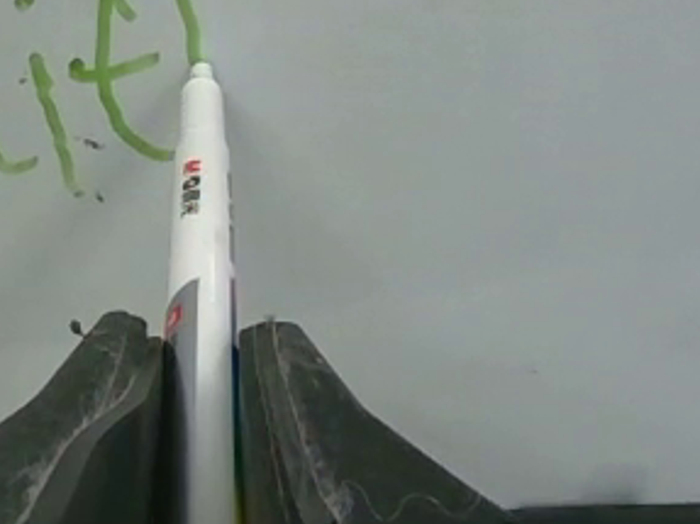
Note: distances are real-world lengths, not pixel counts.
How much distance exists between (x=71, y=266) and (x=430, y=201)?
0.08m

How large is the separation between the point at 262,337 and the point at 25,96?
0.335ft

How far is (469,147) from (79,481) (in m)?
0.15

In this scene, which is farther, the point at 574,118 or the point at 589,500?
the point at 589,500

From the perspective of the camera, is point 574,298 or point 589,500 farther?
point 589,500

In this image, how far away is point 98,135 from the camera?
21.1 centimetres

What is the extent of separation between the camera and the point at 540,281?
24.7cm

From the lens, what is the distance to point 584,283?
0.815 feet

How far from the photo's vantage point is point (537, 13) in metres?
0.20

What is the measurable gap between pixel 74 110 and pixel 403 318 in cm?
9.1

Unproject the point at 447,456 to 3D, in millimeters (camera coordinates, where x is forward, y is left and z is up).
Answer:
(284, -24, -50)

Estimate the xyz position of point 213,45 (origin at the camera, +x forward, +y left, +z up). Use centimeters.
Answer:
(20.0, 2.6, 4.2)

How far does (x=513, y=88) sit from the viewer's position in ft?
0.70

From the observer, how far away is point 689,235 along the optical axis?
242 millimetres

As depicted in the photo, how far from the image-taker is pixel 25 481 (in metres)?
0.08

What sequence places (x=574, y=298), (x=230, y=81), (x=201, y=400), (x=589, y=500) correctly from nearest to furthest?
1. (x=201, y=400)
2. (x=230, y=81)
3. (x=574, y=298)
4. (x=589, y=500)

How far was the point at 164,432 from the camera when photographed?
4.82 inches

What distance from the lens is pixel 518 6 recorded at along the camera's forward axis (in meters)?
0.20

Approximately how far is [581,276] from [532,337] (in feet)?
0.07

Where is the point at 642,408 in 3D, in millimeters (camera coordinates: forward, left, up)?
(276, -72, -36)

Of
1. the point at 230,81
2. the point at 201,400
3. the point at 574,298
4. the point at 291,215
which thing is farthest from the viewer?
the point at 574,298

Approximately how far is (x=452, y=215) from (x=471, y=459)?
8.1cm
